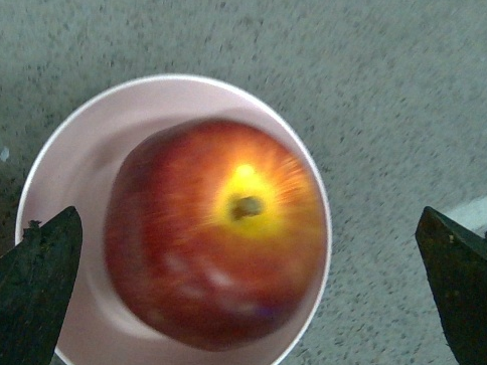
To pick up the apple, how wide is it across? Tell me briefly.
Around 7.1 cm, I'd say.
